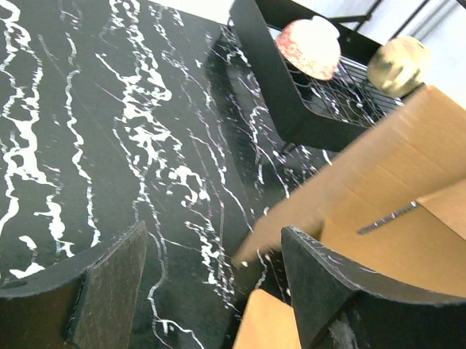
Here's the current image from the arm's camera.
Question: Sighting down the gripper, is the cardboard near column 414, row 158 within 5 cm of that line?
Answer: no

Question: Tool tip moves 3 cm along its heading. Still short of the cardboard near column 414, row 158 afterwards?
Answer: yes

